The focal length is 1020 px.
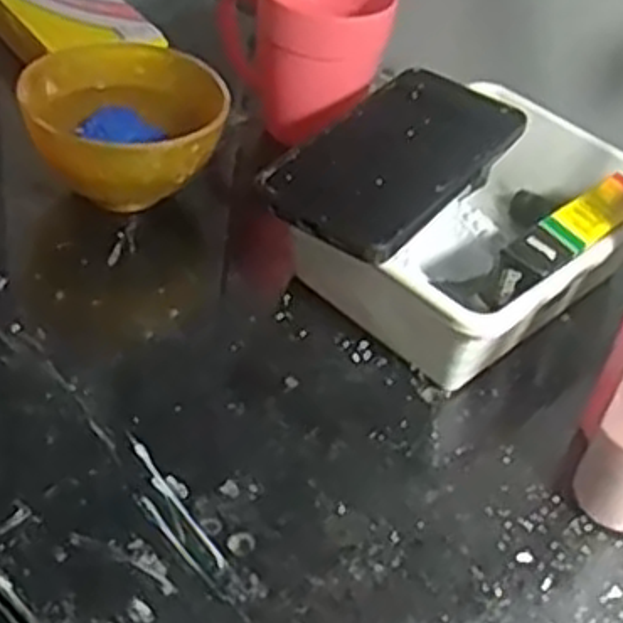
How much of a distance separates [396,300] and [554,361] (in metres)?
0.11

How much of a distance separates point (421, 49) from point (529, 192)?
0.14 meters

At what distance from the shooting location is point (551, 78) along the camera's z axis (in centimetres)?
65.1

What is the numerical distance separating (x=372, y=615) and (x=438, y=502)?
0.211 feet

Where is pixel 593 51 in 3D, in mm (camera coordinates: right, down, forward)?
(176, -163, 635)

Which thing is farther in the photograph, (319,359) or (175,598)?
(319,359)

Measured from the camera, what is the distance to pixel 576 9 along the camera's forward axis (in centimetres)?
62.9

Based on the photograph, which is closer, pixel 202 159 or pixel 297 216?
pixel 297 216

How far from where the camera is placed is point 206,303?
52.3 centimetres

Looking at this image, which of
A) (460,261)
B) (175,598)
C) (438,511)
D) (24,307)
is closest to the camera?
(175,598)

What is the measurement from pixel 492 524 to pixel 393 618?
6.7cm

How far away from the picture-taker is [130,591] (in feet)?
1.30

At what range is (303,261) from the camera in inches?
21.35

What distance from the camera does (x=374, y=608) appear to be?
40.6 centimetres

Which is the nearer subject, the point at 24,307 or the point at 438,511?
the point at 438,511

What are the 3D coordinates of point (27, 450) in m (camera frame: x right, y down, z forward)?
(-0.120, 0.059, 0.433)

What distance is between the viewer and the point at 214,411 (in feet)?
1.54

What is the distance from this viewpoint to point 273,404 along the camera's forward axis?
1.556ft

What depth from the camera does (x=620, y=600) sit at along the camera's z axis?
42.3cm

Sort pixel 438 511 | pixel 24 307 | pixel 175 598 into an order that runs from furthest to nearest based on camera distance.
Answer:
pixel 24 307 → pixel 438 511 → pixel 175 598

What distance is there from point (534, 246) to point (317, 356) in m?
0.12

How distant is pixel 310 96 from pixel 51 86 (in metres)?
0.15

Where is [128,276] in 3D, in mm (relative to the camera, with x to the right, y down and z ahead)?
(-96, -18, 531)
